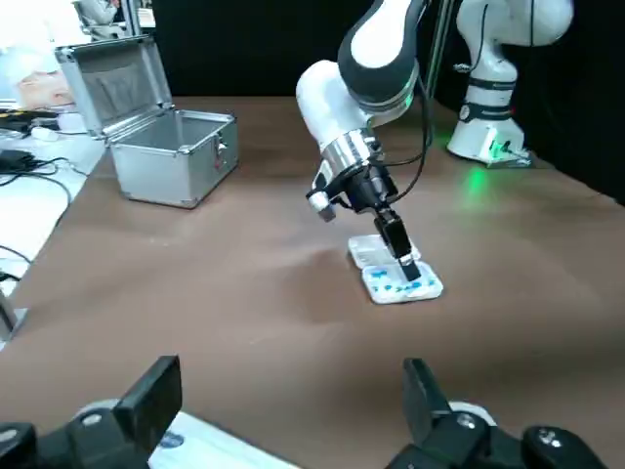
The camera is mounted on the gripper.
what depth is the box at (395, 278) at
In m, please.

approx. 0.567 m

what depth is the spot at pixel (300, 285) at
In m, please.

approx. 0.577 m

what depth is the spot at pixel (444, 129) at
In m, please.

approx. 1.279 m

what depth is the spot at pixel (315, 366) at
In m, please.

approx. 0.454 m

what depth is the spot at pixel (174, 27) at
In m, please.

approx. 1.368 m

what depth is the spot at pixel (256, 229) at
In m, please.

approx. 0.702 m

What is the depth value of the spot at pixel (490, 98)? In m, please.

approx. 0.953 m

